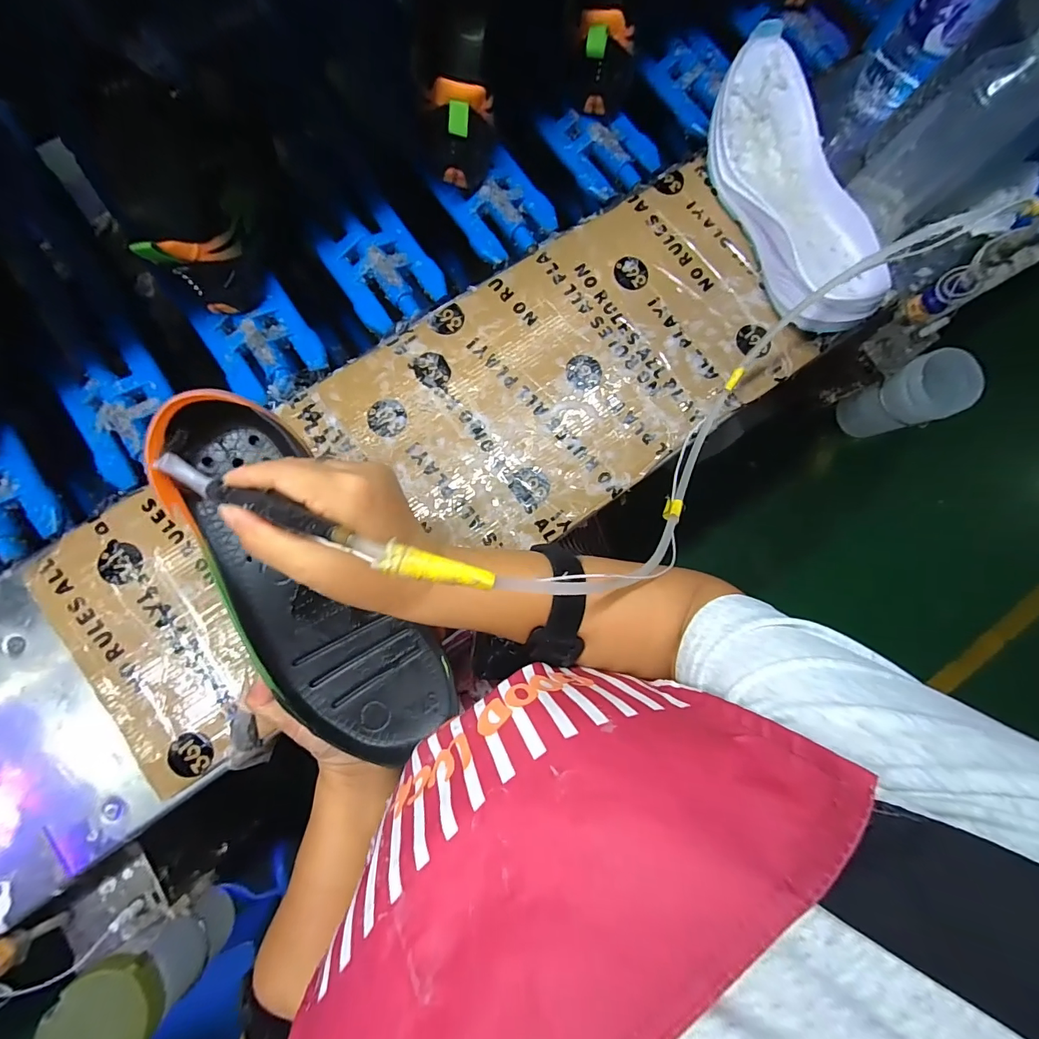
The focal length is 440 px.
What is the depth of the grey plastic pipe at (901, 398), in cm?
55.3
